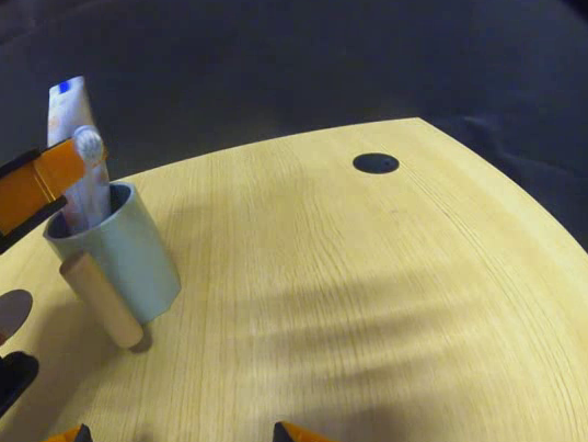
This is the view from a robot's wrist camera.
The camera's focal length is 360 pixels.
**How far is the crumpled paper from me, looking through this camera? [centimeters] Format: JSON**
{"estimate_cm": null}

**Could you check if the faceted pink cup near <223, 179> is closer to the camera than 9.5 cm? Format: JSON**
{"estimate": null}

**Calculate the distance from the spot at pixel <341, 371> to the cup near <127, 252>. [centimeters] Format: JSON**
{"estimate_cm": 16.6}

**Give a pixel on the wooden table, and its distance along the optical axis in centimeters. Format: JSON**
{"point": [368, 319], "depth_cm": 23.0}

